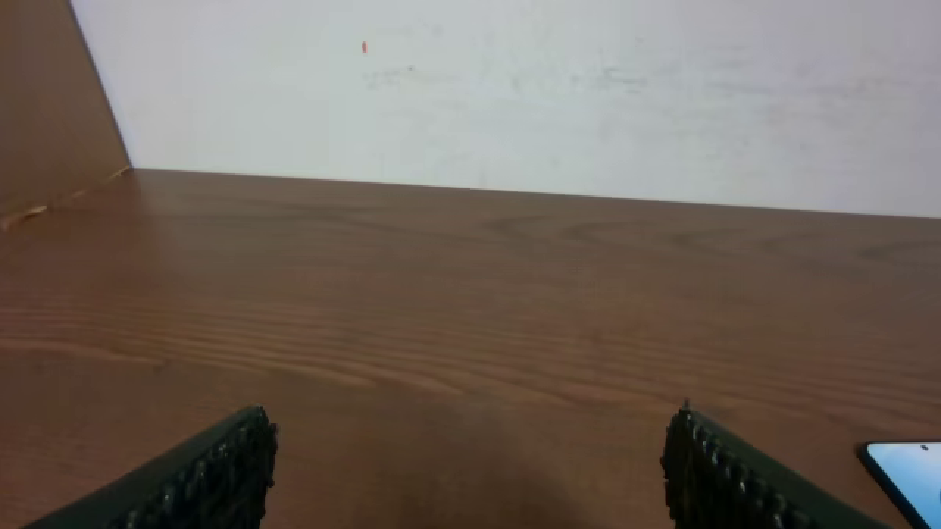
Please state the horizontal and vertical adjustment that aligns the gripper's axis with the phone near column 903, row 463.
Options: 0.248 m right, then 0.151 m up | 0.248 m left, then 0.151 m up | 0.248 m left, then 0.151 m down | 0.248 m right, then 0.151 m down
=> 0.248 m right, then 0.151 m down
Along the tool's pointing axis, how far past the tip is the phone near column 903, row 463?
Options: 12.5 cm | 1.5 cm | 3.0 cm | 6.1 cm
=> 12.5 cm
